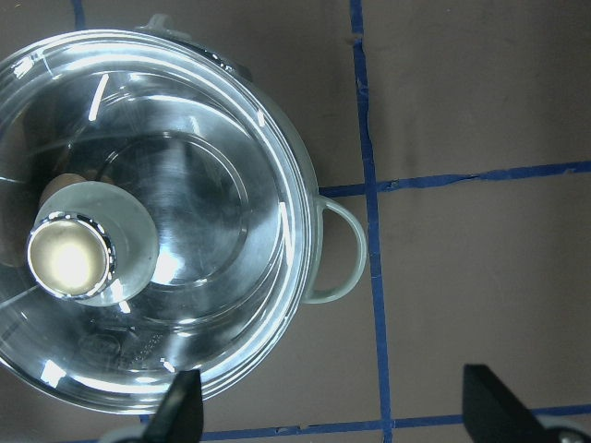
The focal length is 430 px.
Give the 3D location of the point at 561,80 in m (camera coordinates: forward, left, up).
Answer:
(0.364, -0.223, 0.118)

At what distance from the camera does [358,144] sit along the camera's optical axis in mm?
380

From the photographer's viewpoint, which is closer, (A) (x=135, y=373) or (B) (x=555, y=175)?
(A) (x=135, y=373)

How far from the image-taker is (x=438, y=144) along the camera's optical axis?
377 millimetres

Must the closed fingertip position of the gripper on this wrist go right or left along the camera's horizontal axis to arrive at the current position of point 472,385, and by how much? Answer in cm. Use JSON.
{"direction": "right", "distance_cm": 4.5}

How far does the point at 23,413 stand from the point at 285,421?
10.70 inches

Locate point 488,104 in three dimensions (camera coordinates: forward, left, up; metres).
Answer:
(0.369, -0.162, 0.099)

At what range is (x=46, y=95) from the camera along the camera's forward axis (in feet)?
0.90

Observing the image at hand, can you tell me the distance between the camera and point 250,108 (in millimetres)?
254

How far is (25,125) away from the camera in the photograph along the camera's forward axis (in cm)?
28.5

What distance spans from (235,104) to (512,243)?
28.2 cm

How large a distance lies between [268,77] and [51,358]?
273 mm

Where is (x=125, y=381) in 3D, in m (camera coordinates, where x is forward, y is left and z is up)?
(0.289, 0.119, -0.111)

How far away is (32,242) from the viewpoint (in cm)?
20.5

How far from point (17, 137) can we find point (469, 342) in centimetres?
41.0

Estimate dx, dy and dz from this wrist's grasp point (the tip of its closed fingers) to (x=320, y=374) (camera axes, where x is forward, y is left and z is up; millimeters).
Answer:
(257, -9, -92)

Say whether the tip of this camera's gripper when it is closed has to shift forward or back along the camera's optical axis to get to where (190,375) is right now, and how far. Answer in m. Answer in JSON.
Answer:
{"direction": "back", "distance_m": 0.022}

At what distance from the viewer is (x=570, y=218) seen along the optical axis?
382mm

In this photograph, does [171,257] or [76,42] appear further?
[171,257]

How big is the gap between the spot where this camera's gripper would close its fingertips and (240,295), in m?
0.19

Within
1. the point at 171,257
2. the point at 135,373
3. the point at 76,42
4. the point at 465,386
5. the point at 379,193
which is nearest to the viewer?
the point at 465,386

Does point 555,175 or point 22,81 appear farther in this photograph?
point 555,175

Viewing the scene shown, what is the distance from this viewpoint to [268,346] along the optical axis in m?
0.27

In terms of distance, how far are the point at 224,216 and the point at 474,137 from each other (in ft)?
0.74

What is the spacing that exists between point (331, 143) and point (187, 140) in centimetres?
12.4

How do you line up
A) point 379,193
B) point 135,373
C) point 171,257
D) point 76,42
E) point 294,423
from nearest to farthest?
1. point 76,42
2. point 135,373
3. point 171,257
4. point 379,193
5. point 294,423

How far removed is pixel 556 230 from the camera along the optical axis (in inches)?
15.14
